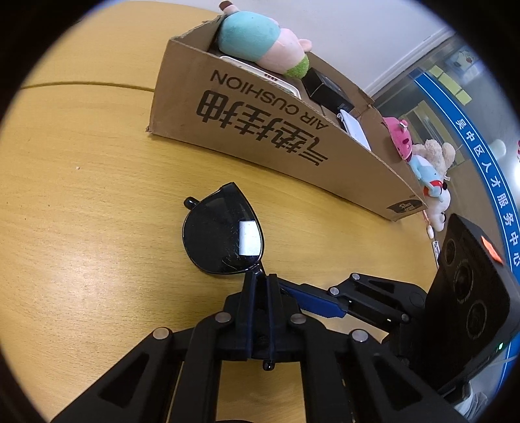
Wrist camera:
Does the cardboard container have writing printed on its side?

Yes, there is dark lettering printed on its side.

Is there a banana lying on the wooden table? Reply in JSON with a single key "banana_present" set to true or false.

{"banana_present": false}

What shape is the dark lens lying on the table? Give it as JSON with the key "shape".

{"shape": "teardrop"}

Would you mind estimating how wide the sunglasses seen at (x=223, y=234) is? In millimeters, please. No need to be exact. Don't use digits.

fifty-five millimetres

